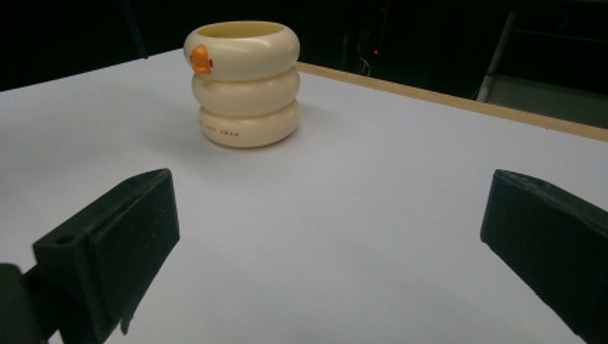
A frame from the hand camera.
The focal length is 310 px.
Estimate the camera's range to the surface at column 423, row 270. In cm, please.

Roughly 18.5cm from the viewpoint.

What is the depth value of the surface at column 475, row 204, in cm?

Maybe 23.3cm.

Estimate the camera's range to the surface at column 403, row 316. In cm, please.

About 16.1cm from the camera.

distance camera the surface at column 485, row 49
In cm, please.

It's 143.0cm away.

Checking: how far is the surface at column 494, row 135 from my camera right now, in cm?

The depth is 31.9cm.

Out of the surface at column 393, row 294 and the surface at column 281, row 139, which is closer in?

The surface at column 393, row 294 sits closer.

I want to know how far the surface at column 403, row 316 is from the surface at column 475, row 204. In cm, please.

Straight line: 11.7cm.

